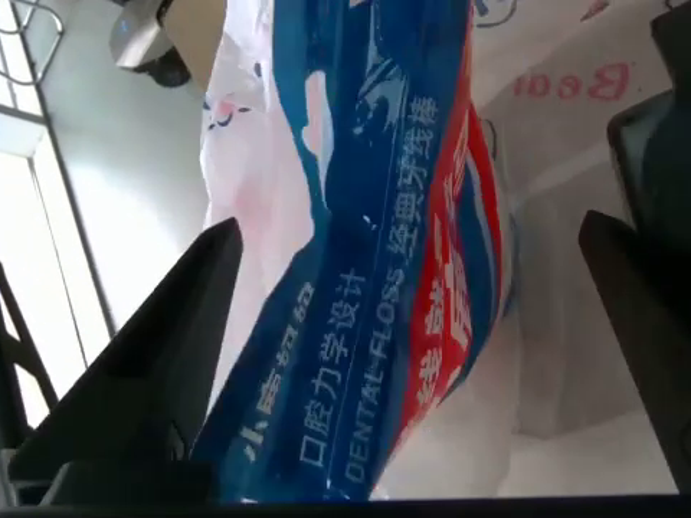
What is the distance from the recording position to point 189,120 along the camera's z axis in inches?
67.57

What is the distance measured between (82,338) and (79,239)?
0.437 m

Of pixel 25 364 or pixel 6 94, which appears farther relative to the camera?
pixel 6 94

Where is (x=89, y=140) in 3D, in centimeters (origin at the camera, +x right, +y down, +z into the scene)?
(-114.0, -53.3, 216.0)

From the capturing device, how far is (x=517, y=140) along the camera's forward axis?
207 mm

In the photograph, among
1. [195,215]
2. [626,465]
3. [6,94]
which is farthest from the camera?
[6,94]

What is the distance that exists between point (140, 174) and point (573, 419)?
6.381 ft

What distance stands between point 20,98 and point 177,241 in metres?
1.592

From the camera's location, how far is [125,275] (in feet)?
6.061

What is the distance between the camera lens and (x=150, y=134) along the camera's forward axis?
1867mm

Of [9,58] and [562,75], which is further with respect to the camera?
[9,58]

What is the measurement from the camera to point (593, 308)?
0.196m

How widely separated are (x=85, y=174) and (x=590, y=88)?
234.3 cm

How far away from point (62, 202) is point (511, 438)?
2469 millimetres

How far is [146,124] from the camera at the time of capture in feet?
6.202

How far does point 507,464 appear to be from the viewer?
0.190 m

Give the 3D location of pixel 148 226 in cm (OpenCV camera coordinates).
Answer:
(-72.9, -12.1, 179.1)

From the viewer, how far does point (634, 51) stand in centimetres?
18.1

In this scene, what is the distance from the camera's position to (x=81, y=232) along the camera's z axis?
6.896 feet

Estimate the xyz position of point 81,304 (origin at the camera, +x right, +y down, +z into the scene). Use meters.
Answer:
(-1.094, 0.188, 2.009)

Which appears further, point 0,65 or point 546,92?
point 0,65

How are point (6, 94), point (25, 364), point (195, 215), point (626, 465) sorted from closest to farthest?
point (626, 465), point (25, 364), point (195, 215), point (6, 94)

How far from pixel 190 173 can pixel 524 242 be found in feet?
5.283
